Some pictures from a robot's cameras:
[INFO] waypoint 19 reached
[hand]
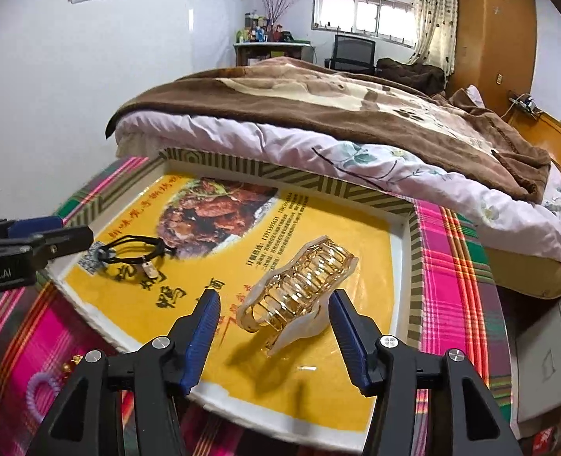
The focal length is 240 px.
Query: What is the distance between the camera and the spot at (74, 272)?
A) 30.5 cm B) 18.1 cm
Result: B)
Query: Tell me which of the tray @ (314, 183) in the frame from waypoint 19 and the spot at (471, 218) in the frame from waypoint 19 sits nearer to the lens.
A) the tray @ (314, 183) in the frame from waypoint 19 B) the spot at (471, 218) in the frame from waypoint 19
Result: A)
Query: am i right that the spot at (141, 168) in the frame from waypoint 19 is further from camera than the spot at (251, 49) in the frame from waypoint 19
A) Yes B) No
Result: B)
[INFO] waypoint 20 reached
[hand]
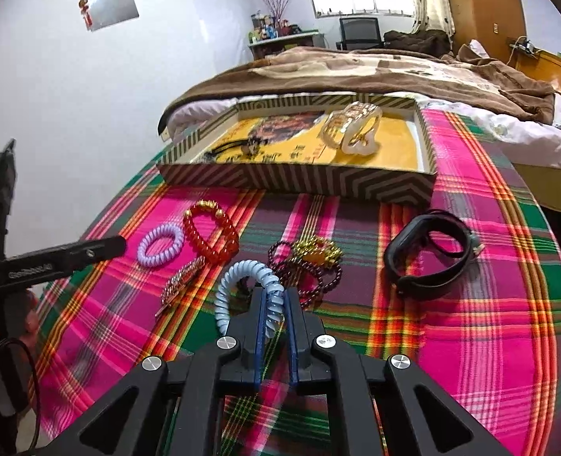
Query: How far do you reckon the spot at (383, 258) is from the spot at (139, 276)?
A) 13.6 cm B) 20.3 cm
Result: B)
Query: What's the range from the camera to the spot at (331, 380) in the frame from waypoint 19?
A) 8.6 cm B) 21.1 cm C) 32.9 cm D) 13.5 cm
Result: D)
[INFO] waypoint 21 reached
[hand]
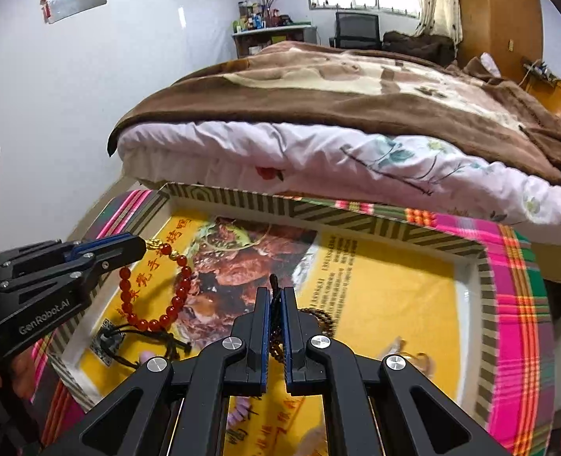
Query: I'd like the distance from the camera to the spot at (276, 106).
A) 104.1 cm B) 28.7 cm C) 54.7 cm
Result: C)
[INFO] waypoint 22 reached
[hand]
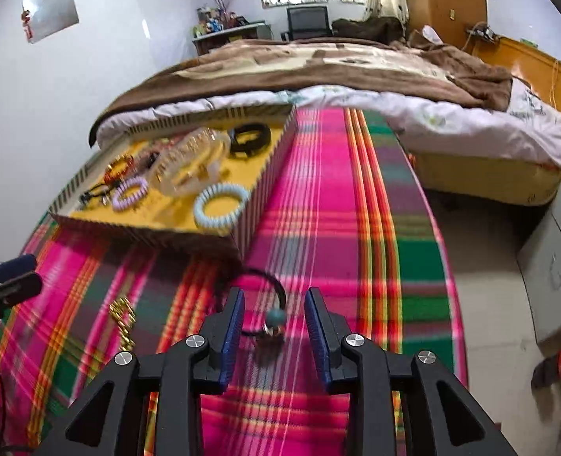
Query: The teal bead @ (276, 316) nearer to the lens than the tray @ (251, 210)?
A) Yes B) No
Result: A)
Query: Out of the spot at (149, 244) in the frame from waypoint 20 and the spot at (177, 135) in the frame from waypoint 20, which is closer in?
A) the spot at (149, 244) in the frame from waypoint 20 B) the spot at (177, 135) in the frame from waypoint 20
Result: A)
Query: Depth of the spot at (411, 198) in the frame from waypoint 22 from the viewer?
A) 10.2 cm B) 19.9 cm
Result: B)
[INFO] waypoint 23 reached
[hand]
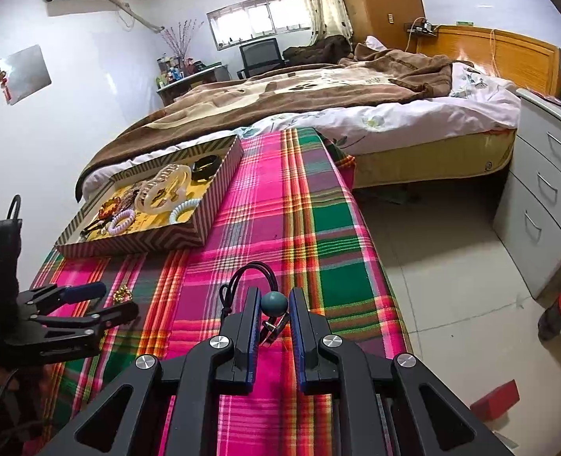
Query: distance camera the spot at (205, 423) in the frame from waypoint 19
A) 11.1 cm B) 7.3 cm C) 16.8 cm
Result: A)
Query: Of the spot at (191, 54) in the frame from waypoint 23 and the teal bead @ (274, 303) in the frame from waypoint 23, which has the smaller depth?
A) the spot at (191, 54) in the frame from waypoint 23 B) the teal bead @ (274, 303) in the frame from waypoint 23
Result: B)
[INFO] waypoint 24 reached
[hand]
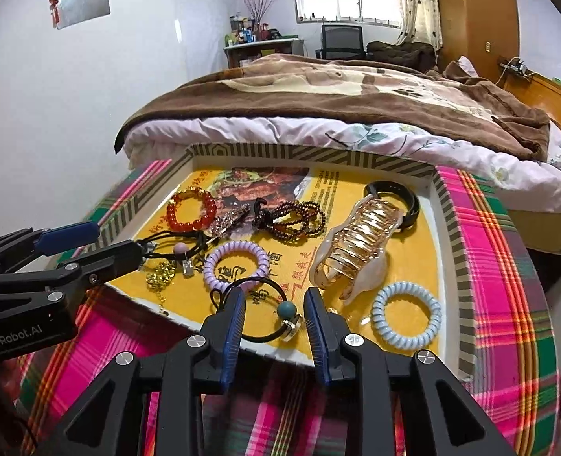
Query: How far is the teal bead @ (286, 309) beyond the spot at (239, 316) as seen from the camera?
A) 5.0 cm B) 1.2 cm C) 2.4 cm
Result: A)
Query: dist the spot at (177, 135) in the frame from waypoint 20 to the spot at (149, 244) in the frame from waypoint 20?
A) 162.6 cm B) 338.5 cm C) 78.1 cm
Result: C)
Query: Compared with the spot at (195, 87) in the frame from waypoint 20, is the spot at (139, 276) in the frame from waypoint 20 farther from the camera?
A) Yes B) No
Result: B)
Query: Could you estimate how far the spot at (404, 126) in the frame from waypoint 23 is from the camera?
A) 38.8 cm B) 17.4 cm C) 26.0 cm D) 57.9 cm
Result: D)
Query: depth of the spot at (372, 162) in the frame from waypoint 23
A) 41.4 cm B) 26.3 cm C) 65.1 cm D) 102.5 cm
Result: C)
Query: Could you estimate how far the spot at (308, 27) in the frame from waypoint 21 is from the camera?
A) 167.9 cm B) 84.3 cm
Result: A)
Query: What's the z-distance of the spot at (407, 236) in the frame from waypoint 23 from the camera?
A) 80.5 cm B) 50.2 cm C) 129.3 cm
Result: A)
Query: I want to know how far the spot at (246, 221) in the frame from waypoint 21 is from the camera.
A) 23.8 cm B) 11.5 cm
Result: A)
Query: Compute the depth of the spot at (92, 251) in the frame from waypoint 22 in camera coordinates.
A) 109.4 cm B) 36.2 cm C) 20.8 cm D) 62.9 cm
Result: C)
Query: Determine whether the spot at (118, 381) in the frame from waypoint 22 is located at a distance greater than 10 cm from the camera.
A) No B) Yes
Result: A)
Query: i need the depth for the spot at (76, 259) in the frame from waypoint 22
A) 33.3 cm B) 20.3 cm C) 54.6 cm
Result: B)
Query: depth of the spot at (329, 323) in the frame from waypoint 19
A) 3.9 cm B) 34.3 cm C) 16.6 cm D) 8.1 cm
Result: C)
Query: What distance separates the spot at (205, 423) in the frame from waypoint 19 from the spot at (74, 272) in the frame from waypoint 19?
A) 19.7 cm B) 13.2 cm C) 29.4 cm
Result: A)
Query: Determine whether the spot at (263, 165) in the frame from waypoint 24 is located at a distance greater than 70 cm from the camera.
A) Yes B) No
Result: B)
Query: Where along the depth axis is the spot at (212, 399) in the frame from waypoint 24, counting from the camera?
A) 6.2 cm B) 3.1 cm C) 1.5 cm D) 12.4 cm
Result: D)
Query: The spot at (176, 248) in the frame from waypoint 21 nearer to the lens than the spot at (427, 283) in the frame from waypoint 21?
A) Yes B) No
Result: B)
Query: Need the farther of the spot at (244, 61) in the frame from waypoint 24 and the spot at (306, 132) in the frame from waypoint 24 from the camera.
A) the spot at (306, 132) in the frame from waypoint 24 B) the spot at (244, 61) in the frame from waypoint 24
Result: B)
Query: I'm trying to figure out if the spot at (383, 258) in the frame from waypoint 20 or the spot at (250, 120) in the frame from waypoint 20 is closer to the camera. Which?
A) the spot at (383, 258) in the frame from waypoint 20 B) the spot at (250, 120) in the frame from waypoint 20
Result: A)
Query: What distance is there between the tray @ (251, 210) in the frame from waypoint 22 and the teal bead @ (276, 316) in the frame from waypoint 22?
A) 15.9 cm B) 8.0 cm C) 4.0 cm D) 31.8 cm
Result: B)
